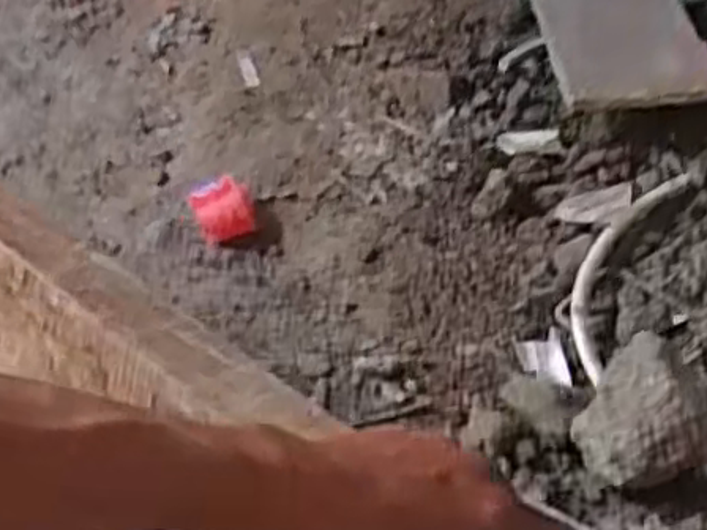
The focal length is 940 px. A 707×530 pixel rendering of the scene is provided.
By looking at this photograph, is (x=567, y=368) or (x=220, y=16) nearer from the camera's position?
(x=567, y=368)

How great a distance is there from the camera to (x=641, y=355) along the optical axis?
0.551 m

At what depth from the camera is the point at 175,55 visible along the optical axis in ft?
2.927

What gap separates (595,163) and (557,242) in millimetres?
89

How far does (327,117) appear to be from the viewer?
839 mm

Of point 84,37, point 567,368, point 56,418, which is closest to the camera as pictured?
point 56,418

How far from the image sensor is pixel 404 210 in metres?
0.748

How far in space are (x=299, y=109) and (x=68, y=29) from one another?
0.912 feet

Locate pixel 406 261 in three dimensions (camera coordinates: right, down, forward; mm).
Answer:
(40, -3, 712)

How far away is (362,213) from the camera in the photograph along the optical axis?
0.750 meters

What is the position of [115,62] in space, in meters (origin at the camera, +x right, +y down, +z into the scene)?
(-0.242, -0.207, 0.957)

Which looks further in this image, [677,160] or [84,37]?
[84,37]

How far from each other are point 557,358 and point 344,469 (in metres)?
0.315

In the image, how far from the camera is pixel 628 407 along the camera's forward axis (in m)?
0.536

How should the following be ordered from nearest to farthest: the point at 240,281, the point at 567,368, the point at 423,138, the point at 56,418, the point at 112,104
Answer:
1. the point at 56,418
2. the point at 567,368
3. the point at 240,281
4. the point at 423,138
5. the point at 112,104

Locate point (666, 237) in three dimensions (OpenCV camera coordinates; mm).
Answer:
(226, -20, 680)

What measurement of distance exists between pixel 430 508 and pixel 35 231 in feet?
1.029

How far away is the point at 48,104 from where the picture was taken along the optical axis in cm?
92.4

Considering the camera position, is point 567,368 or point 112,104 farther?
point 112,104

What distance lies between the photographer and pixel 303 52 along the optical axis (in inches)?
34.69

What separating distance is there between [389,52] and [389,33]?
0.027 metres

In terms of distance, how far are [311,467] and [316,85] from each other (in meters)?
0.576

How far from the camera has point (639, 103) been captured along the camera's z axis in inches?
29.30
